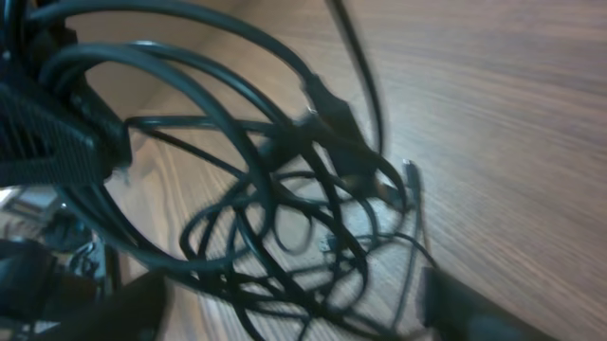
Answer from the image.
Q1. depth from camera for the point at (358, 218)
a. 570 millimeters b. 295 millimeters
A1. b. 295 millimeters

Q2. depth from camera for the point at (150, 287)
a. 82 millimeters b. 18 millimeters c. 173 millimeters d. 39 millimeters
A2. a. 82 millimeters

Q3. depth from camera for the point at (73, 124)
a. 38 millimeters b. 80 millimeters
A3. b. 80 millimeters

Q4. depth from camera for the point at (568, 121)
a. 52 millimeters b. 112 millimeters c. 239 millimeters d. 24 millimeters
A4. c. 239 millimeters

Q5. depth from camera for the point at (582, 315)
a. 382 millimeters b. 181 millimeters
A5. b. 181 millimeters

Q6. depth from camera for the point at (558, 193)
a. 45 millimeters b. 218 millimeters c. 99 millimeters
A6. b. 218 millimeters

